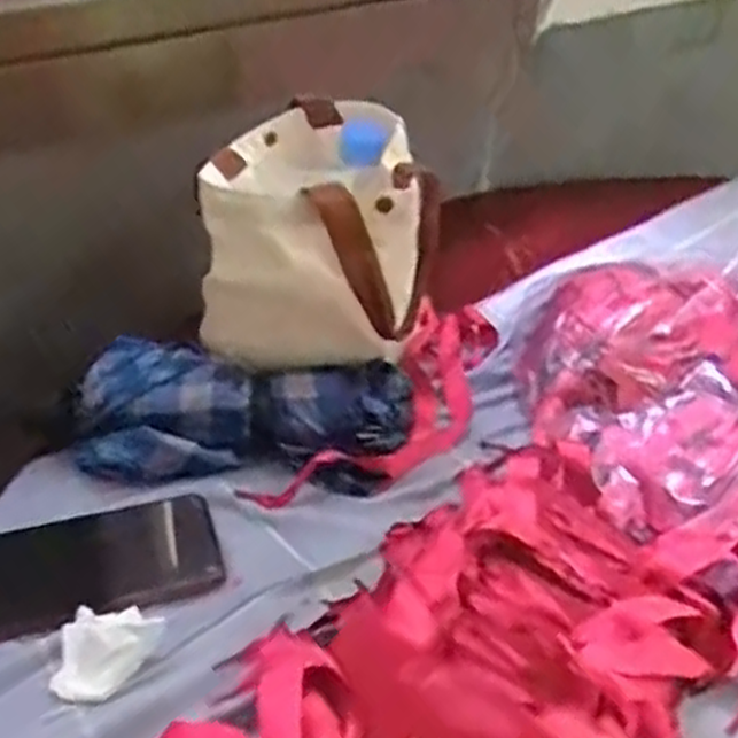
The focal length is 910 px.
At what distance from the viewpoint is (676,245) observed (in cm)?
93.3

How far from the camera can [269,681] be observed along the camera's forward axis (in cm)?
43.3

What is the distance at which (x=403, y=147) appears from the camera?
0.651 meters

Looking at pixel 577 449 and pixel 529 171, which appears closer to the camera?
pixel 577 449

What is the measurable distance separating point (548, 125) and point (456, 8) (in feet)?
0.709

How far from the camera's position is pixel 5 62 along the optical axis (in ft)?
2.098

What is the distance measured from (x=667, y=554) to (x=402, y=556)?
0.169 metres

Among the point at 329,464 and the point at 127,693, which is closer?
the point at 127,693

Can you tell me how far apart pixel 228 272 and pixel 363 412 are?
13.7 centimetres

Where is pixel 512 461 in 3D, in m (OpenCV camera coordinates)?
(0.097, 0.063, 0.620)

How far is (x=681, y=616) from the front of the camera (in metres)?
0.531

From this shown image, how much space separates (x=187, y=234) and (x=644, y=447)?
501 mm

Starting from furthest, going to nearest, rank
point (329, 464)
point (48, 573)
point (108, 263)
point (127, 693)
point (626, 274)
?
point (108, 263) → point (626, 274) → point (329, 464) → point (48, 573) → point (127, 693)

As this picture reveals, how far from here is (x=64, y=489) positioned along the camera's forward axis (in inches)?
24.41

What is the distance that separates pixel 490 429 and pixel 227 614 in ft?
0.837

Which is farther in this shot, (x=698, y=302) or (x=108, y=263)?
(x=108, y=263)

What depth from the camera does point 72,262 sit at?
859mm

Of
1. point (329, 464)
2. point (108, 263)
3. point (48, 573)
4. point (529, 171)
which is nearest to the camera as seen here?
point (48, 573)

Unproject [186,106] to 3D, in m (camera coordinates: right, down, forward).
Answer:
(-0.157, -0.226, 0.772)

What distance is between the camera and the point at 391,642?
0.460m

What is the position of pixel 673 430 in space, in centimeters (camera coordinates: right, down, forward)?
(21.6, 4.4, 65.0)

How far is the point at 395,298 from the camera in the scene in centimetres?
62.2

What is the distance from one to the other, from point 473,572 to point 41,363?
561mm
